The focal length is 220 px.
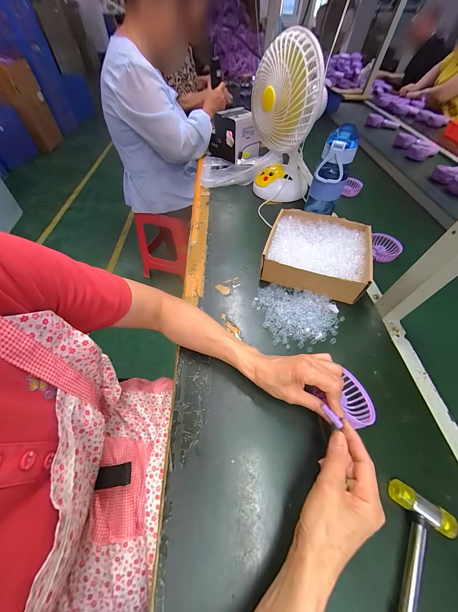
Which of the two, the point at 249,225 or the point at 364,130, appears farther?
the point at 364,130

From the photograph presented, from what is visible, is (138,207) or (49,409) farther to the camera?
(138,207)

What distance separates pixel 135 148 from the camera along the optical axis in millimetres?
854

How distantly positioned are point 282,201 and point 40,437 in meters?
0.737

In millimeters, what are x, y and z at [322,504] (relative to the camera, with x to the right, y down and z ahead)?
(92, 194, 211)

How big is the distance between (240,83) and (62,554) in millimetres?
2308

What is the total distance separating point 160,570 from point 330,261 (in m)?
0.519

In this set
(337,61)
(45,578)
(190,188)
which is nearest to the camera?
(45,578)

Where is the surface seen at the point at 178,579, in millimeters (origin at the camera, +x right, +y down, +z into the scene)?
(-56, 302, 238)

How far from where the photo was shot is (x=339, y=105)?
1.478 meters

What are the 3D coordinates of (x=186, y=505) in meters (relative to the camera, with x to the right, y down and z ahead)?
(-0.054, 0.252, 0.272)

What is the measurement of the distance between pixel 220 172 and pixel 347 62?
194.4 centimetres

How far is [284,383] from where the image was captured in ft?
0.931

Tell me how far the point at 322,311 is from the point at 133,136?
3.018 ft

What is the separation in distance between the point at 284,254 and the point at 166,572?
500mm

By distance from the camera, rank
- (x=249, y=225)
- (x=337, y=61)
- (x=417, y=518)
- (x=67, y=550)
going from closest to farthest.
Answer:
(x=67, y=550) → (x=417, y=518) → (x=249, y=225) → (x=337, y=61)

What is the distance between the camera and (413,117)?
1.334 m

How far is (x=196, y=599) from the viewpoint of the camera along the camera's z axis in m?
0.230

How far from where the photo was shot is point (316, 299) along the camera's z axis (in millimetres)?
434

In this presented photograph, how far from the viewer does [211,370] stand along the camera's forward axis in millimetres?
371

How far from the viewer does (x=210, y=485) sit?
0.929 feet

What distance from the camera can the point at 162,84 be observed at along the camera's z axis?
72.0 centimetres

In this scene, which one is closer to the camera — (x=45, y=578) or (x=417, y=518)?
(x=45, y=578)
